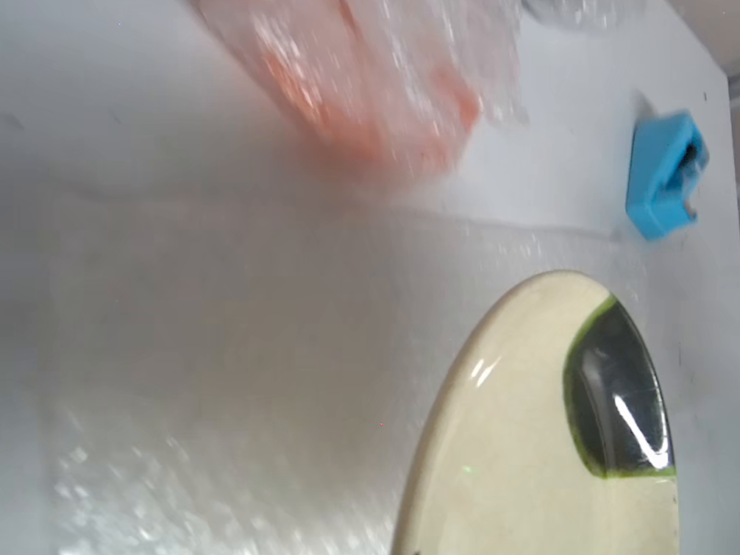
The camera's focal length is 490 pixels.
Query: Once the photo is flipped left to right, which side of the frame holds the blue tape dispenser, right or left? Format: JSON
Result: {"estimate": "left"}
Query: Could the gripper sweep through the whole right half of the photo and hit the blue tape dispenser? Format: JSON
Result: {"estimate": "yes"}
